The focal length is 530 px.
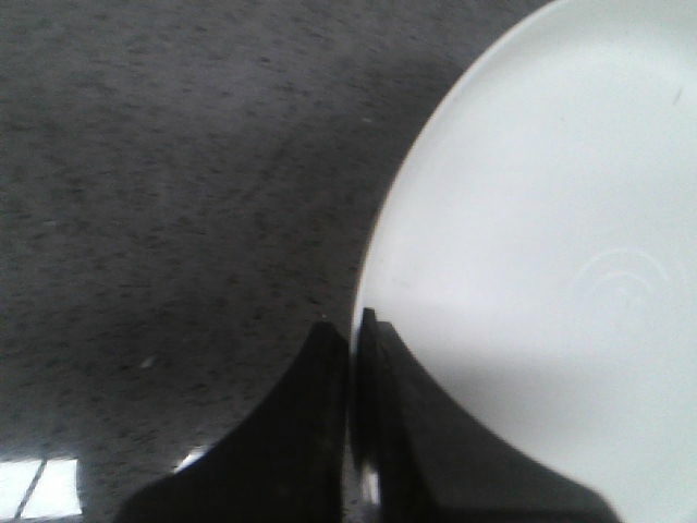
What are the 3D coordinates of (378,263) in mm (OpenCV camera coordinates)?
(8, 7, 150)

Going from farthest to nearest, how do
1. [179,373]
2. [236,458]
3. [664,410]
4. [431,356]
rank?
[179,373] > [664,410] > [431,356] > [236,458]

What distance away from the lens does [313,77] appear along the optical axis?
0.815 ft

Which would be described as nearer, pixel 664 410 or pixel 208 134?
pixel 664 410

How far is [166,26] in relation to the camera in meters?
0.23

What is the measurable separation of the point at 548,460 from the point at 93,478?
0.517 feet

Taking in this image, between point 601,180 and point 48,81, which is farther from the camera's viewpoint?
point 48,81

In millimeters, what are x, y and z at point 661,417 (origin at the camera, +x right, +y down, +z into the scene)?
(104, 60, 180)

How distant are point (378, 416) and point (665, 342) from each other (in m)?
0.14

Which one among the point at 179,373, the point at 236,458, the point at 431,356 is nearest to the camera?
the point at 236,458

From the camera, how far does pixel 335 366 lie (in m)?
0.10

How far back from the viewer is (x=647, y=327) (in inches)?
6.95

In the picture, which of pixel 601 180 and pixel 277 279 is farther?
pixel 277 279

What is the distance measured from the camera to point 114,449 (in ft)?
0.65

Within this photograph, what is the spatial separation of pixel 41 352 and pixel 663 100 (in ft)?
0.74

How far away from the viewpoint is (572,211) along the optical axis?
166 mm

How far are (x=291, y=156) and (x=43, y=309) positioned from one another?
0.375 ft

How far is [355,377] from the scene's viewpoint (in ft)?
0.37

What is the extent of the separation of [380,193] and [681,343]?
13.2cm

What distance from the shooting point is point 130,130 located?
218 mm

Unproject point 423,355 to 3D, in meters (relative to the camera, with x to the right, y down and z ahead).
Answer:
(0.021, 0.034, 0.155)

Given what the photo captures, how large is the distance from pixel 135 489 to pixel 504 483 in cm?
17.8

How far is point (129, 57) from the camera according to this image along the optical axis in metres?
0.22
